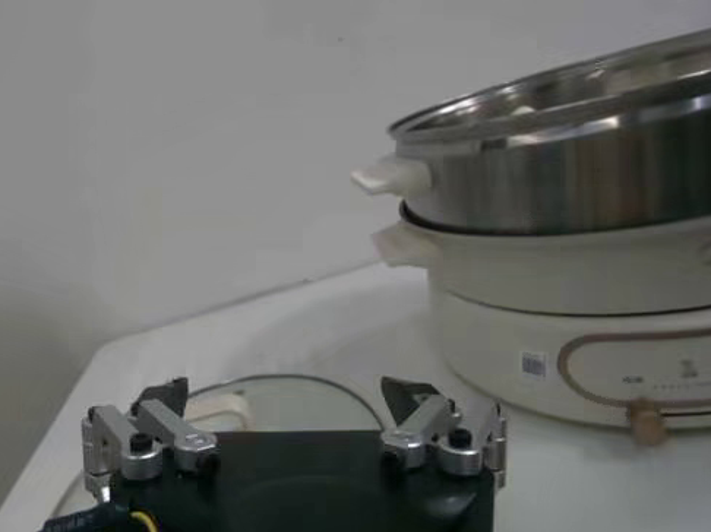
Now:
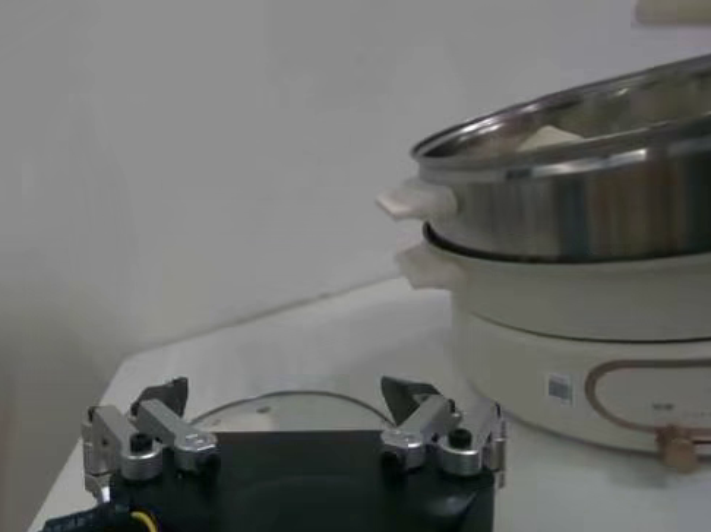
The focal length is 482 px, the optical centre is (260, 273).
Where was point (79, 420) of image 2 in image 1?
[54, 409]
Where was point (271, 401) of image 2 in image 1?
[246, 385]
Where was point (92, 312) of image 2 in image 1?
[67, 298]
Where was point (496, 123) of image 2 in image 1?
[473, 105]
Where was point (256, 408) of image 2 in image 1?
[230, 391]
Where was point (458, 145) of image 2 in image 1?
[435, 124]
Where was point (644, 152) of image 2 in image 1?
[615, 120]
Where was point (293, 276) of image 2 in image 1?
[271, 263]
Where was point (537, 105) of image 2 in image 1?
[514, 88]
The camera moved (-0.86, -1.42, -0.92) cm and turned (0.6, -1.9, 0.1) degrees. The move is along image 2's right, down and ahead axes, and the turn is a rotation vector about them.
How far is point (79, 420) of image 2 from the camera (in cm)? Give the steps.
In image 1: (54, 409)
Lens distortion: small
With the camera's turn undone = (54, 409) rotated by (-0.6, 1.9, -0.1) degrees = (72, 413)
Shift in x = 72 - 79 = -7 px, too small to triangulate
Estimated depth ≈ 81.2 cm
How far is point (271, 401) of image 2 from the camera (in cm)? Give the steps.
In image 1: (246, 385)
Lens distortion: small
With the camera's turn undone = (246, 385) rotated by (-0.6, 1.9, -0.1) degrees = (262, 390)
Shift in y = 390 - 401 = -11 px
Pixels from centre = 390 - 273 = 117 px
Depth = (focal length · move down - pixels from centre · move ahead) / shift = (482 · (-1.42) - 117 · (-0.92)) / (-11) = (-684.44 - (-107.64)) / (-11) = -576.8 / (-11) = 52.4 cm
